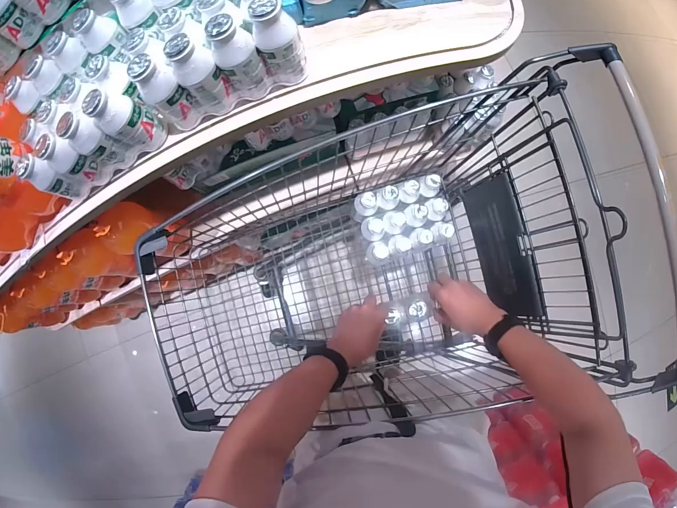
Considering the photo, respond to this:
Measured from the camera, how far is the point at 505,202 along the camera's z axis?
22.09 inches

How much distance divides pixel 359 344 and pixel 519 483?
660mm

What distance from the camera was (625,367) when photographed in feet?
1.16

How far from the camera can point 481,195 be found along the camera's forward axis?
2.034 ft

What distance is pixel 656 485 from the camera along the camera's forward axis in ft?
1.33

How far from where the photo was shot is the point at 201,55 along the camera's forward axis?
0.32m

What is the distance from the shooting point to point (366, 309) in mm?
550

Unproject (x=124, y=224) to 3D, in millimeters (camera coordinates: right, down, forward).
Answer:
(-419, -66, 594)

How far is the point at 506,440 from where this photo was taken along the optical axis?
0.93 metres

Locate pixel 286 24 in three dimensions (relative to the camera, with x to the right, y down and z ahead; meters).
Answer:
(-0.063, -0.247, 0.318)

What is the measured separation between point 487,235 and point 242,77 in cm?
50.4

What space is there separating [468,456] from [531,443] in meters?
0.81

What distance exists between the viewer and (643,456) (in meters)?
0.51

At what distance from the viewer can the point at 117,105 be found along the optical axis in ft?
1.07

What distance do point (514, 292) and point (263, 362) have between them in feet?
1.90

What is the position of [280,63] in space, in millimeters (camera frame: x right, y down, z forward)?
(-73, -222, 365)
